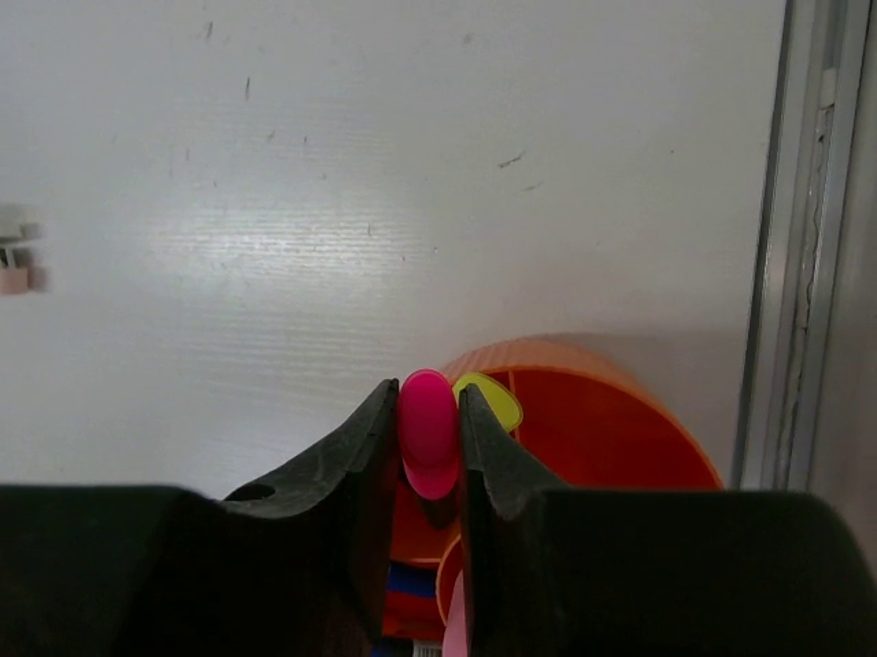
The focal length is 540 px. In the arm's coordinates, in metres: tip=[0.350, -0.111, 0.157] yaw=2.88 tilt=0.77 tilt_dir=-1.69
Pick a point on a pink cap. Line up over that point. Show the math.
Pink cap: pixel (428, 404)
Where the gripper would land: (429, 393)
Offset right in the picture ≈ 0.002 m
Offset up in the picture ≈ 0.000 m
Picture right, in the arm's axes = (cos(yaw), sin(yaw)) = (cos(2.88), sin(2.88)) = (-0.966, 0.259)
Picture up, in the arm's axes = (-sin(yaw), cos(yaw)) = (-0.259, -0.966)
Move = offset right × picture right + offset up × picture up = 0.002 × (-0.966, 0.259) + 0.000 × (-0.259, -0.966) = (-0.002, 0.001) m
Target = tip + move = (0.350, -0.111) + (-0.002, 0.001) = (0.348, -0.110) m
Distance to move = √((-0.002)² + 0.001²) = 0.002 m
Lined up already (within 0.02 m)? 0.002 < 0.02, so yes
